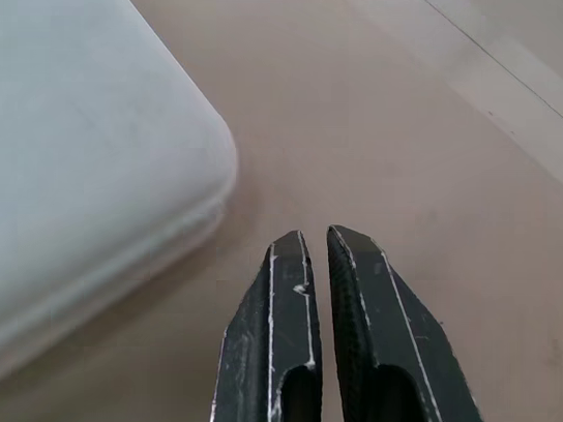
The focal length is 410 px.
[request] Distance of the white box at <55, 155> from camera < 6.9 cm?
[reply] no
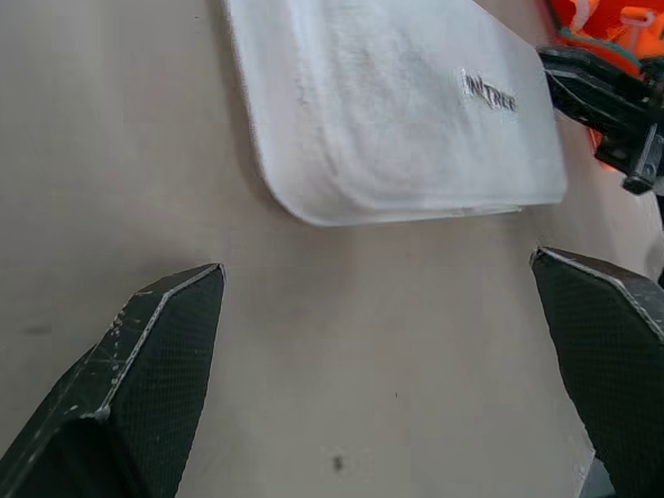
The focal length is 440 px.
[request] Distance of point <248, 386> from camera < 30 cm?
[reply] yes
